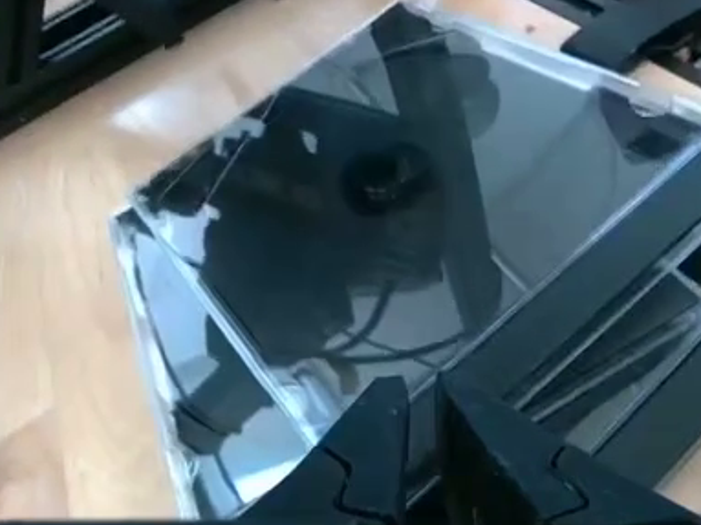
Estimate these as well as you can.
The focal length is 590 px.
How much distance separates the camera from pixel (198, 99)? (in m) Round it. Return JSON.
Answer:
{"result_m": 0.29}
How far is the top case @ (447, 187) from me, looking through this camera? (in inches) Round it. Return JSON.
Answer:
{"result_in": 7}
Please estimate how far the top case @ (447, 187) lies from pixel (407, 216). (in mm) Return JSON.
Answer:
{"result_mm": 15}
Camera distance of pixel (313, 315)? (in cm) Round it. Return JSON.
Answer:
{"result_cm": 17}
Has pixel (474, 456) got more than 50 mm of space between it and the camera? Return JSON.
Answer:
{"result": true}
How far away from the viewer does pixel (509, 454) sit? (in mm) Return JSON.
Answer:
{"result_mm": 72}
